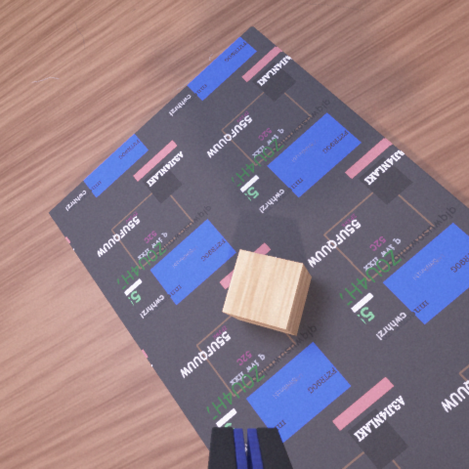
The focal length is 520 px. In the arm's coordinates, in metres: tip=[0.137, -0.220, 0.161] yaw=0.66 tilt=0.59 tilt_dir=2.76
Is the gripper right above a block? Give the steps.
Block: pixel (268, 291)
Going straight down, the gripper lands at: (306, 426)
Gap right in the image: about -0.009 m
Gap up in the image: about 0.051 m
Image right, in the arm's axes = (cos(yaw), sin(yaw)) = (cos(0.66), sin(0.66)) = (0.790, 0.613)
Image up, in the arm's axes = (-sin(yaw), cos(yaw)) = (-0.613, 0.790)
Move = gap right * image right + gap up * image up = -0.009 * (0.790, 0.613) + 0.051 * (-0.613, 0.790) = (-0.038, 0.035) m
Target = tip + move = (0.137, -0.220) + (-0.038, 0.035) = (0.099, -0.185) m
Distance to move = sqrt((-0.038)^2 + 0.035^2) = 0.052 m
Lined up (within 0.02 m)? 0.052 >= 0.02, so no
